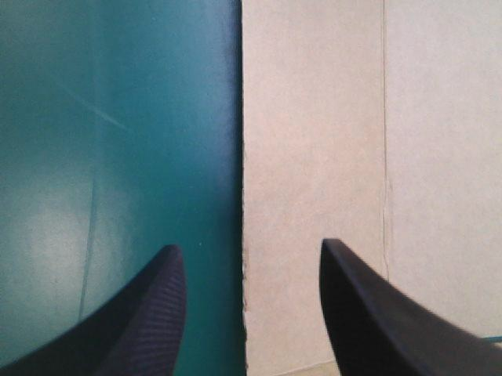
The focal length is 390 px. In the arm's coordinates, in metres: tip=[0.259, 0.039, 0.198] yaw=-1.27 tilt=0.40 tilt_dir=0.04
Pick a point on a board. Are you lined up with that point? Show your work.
Board: pixel (329, 157)
Going straight down, the gripper lands at: (229, 223)
Offset right in the image ≈ 0.067 m
Offset up in the image ≈ 0.041 m
Image right, in the arm's axes = (cos(yaw), sin(yaw)) = (cos(-1.27), sin(-1.27)) = (0.296, -0.955)
Image up, in the arm's axes = (-sin(yaw), cos(yaw)) = (0.955, 0.296)
Move = offset right × image right + offset up × image up = 0.067 × (0.296, -0.955) + 0.041 × (0.955, 0.296) = (0.059, -0.052) m
Target = tip + move = (0.259, 0.039) + (0.059, -0.052) = (0.318, -0.013) m
Distance to move = √(0.059² + (-0.052)²) = 0.079 m
Lined up (within 0.02 m)? 0.079 ≥ 0.02, so no
